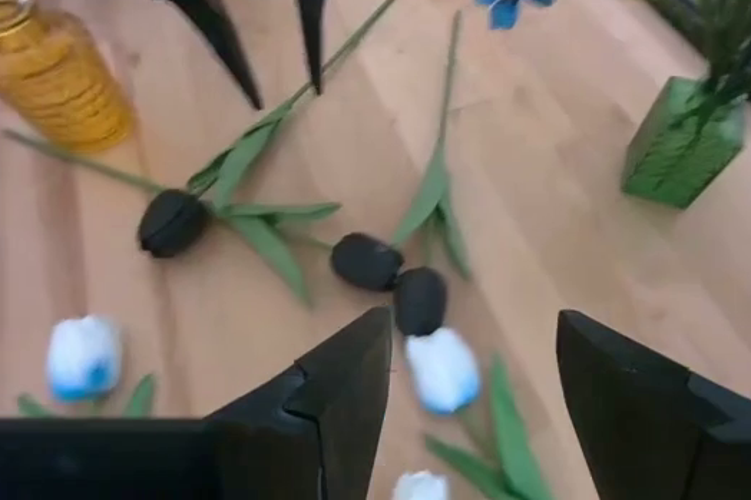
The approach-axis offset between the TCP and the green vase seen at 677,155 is 0.22 m.
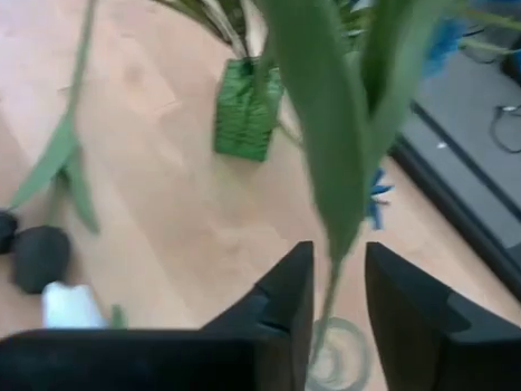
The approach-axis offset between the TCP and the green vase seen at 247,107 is 0.20 m.
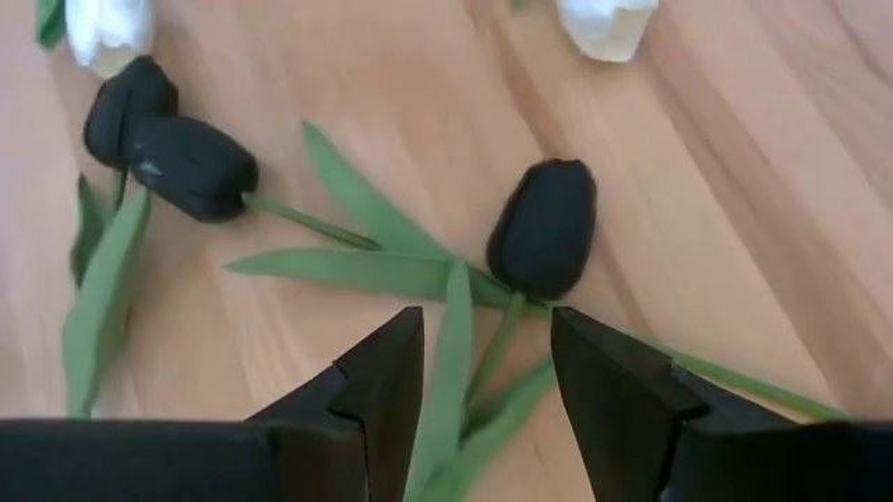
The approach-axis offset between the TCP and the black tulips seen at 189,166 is 0.06 m.
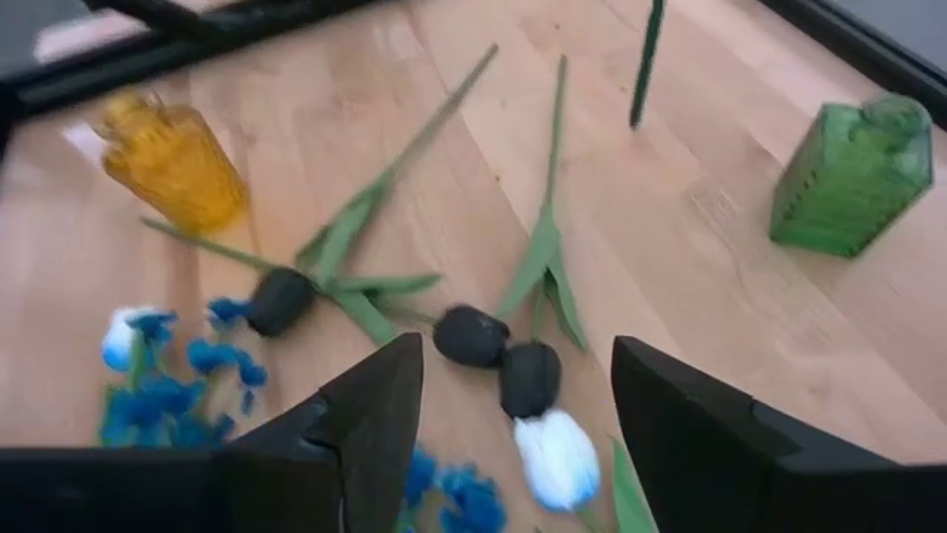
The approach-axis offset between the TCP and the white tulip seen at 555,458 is 0.09 m.
